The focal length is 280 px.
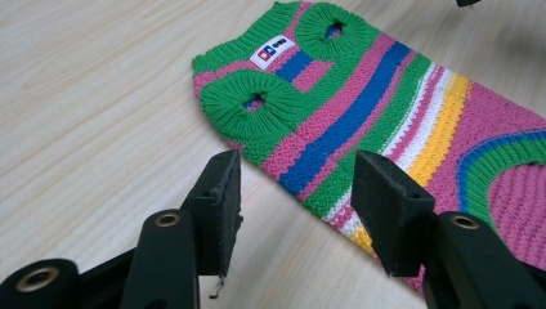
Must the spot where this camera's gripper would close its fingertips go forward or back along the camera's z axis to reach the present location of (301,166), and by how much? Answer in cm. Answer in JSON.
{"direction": "forward", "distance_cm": 4.9}

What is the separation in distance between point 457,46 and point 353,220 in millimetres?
203

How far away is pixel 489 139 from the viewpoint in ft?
0.608

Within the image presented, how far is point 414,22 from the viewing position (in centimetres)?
25.8

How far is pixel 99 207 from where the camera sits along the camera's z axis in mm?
148

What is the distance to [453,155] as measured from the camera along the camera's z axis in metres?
0.177

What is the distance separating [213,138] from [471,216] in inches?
5.54

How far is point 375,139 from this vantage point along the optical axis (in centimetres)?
17.9

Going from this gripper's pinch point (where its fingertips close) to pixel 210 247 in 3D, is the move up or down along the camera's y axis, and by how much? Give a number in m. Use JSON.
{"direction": "down", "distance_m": 0.017}

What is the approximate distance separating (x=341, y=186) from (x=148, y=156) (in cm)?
11.4

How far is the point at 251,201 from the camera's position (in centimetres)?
15.8

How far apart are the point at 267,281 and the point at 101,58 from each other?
0.190m

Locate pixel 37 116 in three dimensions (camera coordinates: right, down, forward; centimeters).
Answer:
(-14.6, -2.4, 17.3)

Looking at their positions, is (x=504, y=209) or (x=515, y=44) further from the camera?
(x=515, y=44)

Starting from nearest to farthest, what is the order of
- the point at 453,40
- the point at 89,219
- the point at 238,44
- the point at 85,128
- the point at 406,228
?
the point at 406,228
the point at 89,219
the point at 85,128
the point at 238,44
the point at 453,40

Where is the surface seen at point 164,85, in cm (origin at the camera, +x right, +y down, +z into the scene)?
(-7.6, -4.8, 19.3)

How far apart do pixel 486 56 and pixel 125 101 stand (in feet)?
0.966

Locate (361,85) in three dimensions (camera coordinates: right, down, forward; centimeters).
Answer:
(6.3, -5.0, 20.0)

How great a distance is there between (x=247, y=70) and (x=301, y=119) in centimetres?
5.6

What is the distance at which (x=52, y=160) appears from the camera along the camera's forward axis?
0.522 ft

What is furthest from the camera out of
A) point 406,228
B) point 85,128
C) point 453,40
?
point 453,40

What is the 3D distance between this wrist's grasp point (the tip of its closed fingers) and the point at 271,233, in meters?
0.051

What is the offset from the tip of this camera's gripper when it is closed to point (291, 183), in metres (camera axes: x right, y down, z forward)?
(0.001, 0.009, 0.045)

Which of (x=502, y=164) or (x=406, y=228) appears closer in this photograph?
(x=406, y=228)

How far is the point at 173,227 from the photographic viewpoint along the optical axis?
0.065m

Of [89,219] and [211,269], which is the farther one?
[89,219]

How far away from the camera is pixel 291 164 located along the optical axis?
163 millimetres
